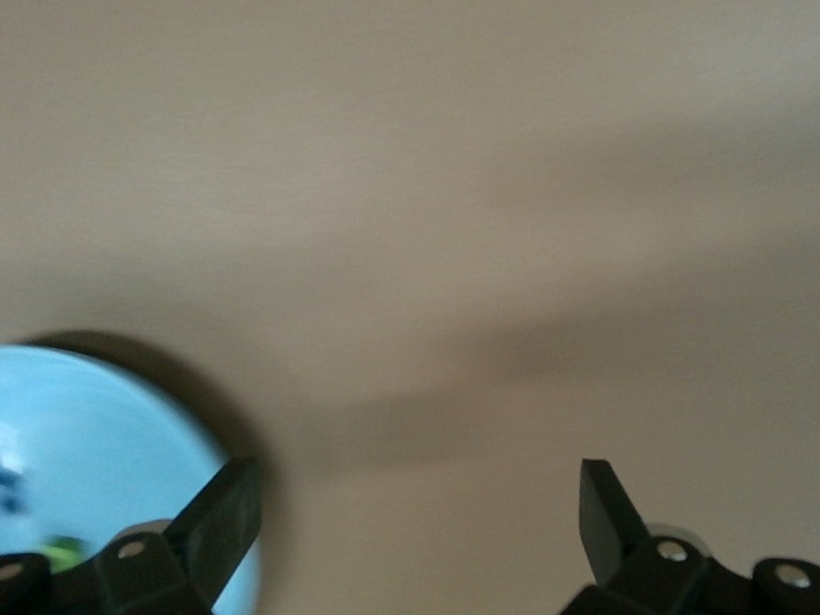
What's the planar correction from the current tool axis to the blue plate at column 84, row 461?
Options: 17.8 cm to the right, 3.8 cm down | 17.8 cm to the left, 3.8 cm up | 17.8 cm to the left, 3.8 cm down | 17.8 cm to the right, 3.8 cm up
17.8 cm to the left, 3.8 cm down
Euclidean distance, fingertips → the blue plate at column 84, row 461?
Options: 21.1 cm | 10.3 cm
21.1 cm
